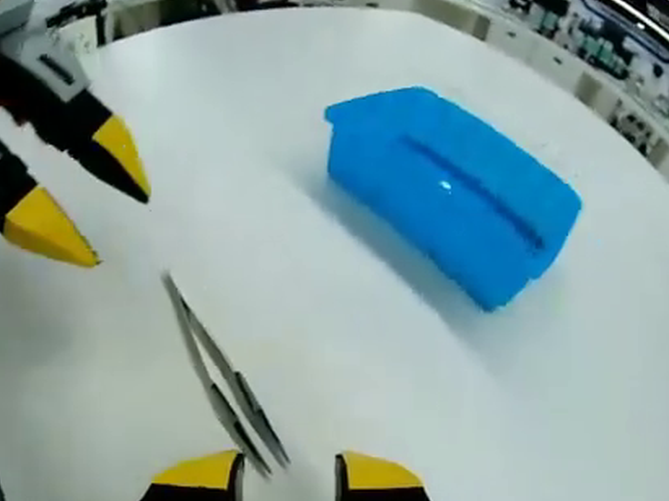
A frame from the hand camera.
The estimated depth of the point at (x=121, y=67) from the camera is 0.381 m.
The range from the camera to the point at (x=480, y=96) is 0.435 m.
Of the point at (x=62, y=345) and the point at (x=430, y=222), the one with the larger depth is the point at (x=430, y=222).
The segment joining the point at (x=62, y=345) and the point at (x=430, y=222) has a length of 0.220 m.
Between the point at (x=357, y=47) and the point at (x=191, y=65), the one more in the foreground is the point at (x=191, y=65).
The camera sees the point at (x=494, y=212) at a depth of 0.252 m.
